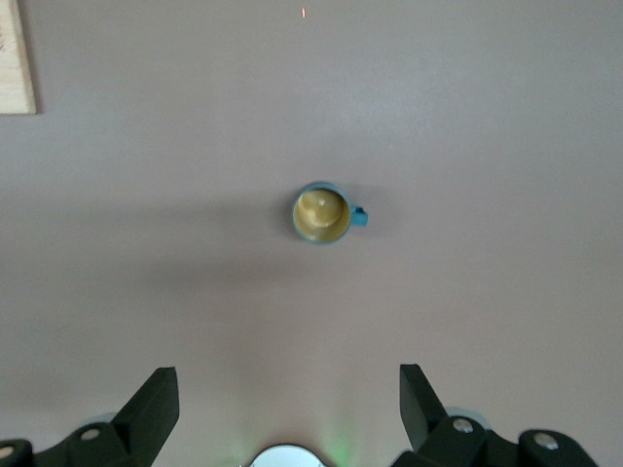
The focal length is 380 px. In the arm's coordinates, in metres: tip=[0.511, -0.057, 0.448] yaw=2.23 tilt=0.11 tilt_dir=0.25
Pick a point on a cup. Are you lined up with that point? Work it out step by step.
Cup: pixel (323, 213)
Going straight down, the gripper lands at: (316, 213)
Gap right in the image ≈ 0.012 m
Gap up in the image ≈ -0.001 m
Image right, in the arm's axes = (cos(yaw), sin(yaw)) = (cos(2.23), sin(2.23)) = (-0.612, 0.790)
Image up, in the arm's axes = (-sin(yaw), cos(yaw)) = (-0.790, -0.612)
Move = gap right · image right + gap up · image up = 0.012 · (-0.612, 0.790) + (-0.001) · (-0.790, -0.612) = (-0.007, 0.010) m
New position = tip + move = (0.511, -0.057) + (-0.007, 0.010) = (0.504, -0.047) m
Distance to move = √((-0.007)² + 0.010²) = 0.012 m
Lined up (within 0.02 m)? 0.012 < 0.02, so yes
